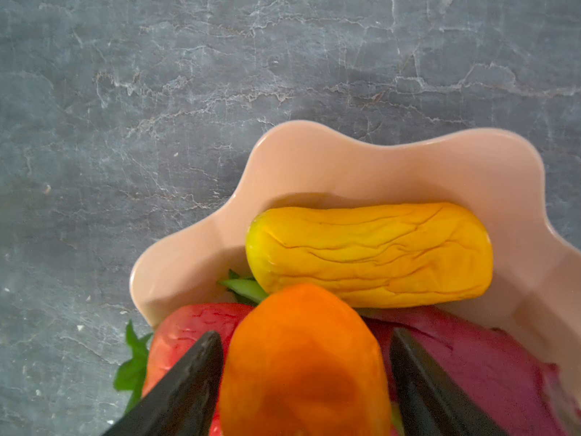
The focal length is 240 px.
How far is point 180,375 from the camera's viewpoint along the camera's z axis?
7.4 cm

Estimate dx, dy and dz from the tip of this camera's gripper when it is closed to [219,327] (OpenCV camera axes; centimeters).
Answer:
(-3.7, 0.0, 2.1)

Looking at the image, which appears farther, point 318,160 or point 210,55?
point 210,55

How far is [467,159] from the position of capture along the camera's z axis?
11.0 cm

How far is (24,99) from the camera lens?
22.6cm

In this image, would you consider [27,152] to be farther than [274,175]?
Yes

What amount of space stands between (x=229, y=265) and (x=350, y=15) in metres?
0.19

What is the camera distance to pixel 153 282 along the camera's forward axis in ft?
0.46

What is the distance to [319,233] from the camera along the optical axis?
122mm

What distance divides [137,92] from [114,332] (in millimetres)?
185

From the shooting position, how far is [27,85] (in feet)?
0.74

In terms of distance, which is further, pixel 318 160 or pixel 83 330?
pixel 83 330

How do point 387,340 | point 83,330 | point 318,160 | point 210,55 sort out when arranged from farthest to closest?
point 83,330 → point 210,55 → point 318,160 → point 387,340

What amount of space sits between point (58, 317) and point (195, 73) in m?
0.22

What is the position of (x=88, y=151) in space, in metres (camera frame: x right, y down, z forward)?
(-0.169, -0.053, 0.215)

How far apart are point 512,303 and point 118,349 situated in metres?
0.28

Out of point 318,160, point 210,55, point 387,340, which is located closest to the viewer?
point 387,340

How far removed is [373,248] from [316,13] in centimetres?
17.0

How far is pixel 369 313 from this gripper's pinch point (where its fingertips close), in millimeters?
40

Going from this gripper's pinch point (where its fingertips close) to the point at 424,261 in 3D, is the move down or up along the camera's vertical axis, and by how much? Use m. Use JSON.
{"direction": "up", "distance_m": 0.028}

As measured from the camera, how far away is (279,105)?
0.604ft

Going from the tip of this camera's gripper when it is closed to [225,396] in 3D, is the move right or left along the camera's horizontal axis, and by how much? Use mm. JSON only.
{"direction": "left", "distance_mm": 26}

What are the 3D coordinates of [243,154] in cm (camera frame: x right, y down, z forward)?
(-3.5, -4.6, 19.0)

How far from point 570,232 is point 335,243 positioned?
0.17 meters

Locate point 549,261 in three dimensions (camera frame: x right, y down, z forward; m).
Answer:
(0.129, 0.020, 0.113)

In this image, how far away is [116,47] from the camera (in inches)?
8.20

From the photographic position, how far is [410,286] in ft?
0.37
